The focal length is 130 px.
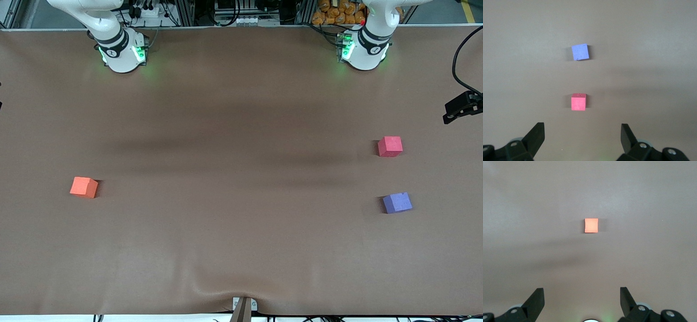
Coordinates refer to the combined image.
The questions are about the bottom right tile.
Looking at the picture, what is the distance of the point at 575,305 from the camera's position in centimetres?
72.2

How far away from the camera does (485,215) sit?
628 millimetres

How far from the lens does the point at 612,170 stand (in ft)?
1.94

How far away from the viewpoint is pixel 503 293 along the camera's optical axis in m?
0.70

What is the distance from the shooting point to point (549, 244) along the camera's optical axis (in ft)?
2.15

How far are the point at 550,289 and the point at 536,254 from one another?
208 mm

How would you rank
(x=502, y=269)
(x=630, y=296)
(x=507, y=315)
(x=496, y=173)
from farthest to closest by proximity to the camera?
(x=502, y=269) → (x=496, y=173) → (x=630, y=296) → (x=507, y=315)

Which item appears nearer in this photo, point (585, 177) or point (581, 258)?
point (585, 177)

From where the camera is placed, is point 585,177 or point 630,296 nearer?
point 630,296

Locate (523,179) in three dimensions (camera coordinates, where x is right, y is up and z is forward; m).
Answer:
(-0.314, 0.294, 0.598)

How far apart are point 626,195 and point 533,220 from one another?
0.46m

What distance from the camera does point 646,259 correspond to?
67.3 centimetres

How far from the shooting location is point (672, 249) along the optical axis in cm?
66.3

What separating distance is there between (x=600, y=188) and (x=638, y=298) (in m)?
0.61

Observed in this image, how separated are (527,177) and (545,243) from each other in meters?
0.32

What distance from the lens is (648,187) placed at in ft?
1.99

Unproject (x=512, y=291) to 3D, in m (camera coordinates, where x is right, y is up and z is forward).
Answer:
(-0.430, -0.272, 0.704)
